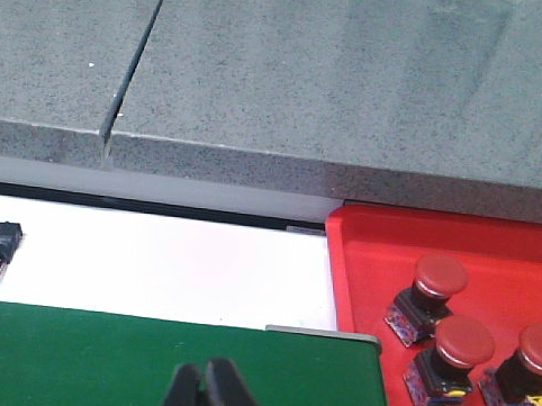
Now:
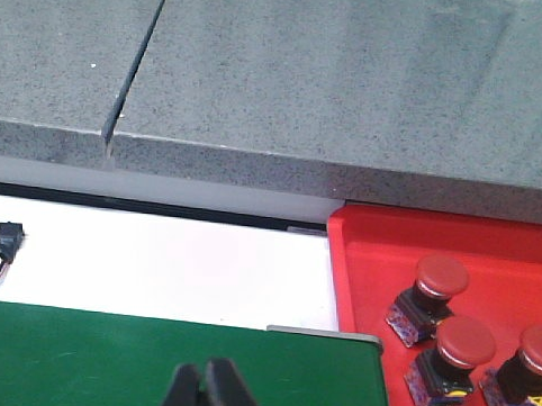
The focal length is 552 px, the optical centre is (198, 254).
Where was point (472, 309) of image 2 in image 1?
[471, 309]
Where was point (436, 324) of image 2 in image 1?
[435, 323]
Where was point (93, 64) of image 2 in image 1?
[91, 63]
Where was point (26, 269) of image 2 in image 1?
[24, 268]
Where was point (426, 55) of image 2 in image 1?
[425, 54]
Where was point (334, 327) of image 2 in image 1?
[333, 327]
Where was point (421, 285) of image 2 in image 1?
[419, 284]
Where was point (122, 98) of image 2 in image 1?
[120, 97]
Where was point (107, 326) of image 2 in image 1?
[105, 326]
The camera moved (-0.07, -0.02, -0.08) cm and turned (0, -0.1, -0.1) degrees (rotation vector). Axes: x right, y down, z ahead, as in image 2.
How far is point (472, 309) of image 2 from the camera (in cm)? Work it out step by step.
In image 1: (471, 309)
Lens distortion: small
With the camera's turn undone = (471, 309) rotated by (0, 0.1, 0.1) degrees = (472, 310)
Shift in y = 310 - 309 = 1 px, too small to triangulate
Depth by eye ~ 48.6 cm
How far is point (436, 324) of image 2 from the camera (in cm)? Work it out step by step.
In image 1: (435, 323)
Lens distortion: small
With the camera's turn undone = (435, 323) rotated by (0, 0.1, 0.1) degrees = (436, 323)
Shift in y = 323 - 324 = -1 px, too small to triangulate
Depth by eye ~ 42.4 cm
